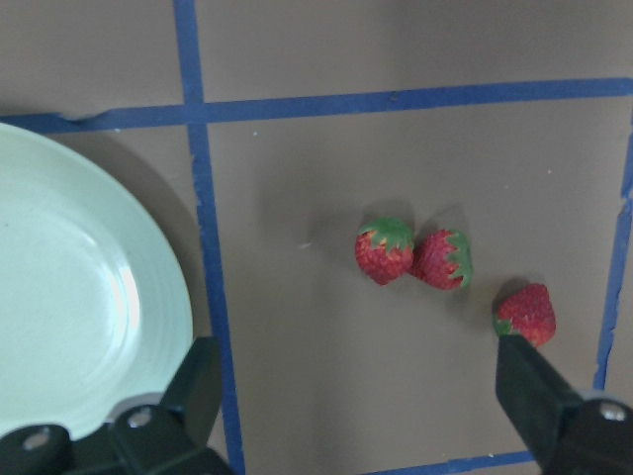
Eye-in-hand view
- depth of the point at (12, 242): 9.1 inches
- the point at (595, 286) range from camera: 11.1 inches
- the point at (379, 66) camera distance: 9.1 inches
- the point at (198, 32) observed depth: 8.6 inches
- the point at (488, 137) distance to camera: 9.7 inches
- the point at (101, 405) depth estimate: 10.0 inches
